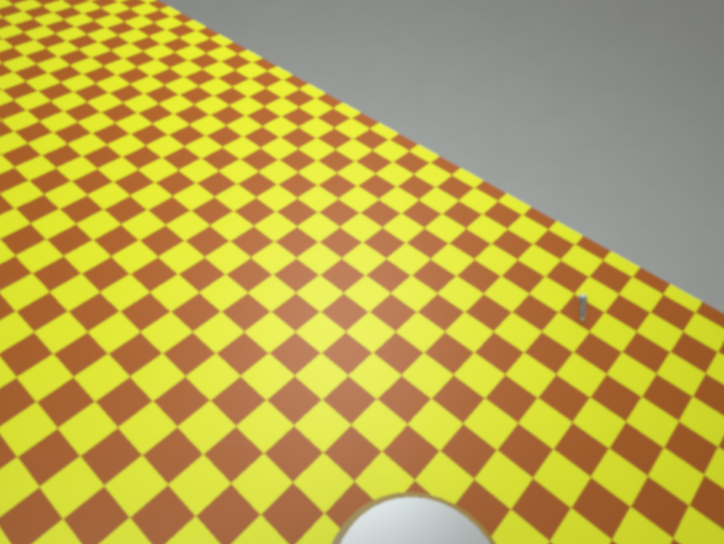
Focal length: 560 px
Prompt: What's the z-distance of the bolt near <583, 307> from the camera?
Response: 39.6 centimeters.

Prompt: What distance is the surface at <597, 108> from the camera at?
Response: 210.4 centimeters.

Prompt: Between the surface at <165, 135> and the surface at <86, 2>, which is at greater depth?
Response: The surface at <86, 2>.

Prompt: Please report the distance between the lens and the surface at <265, 498>.
Response: 29.4 centimeters.

Prompt: Estimate the camera's range to the surface at <322, 183>.
Response: 46.9 centimeters.

Prompt: What is the direct line distance between the surface at <597, 108> and the surface at <103, 191>?
Response: 204.6 centimeters.

Prompt: What's the range from the camera to the surface at <103, 191>?
Response: 44.2 centimeters.

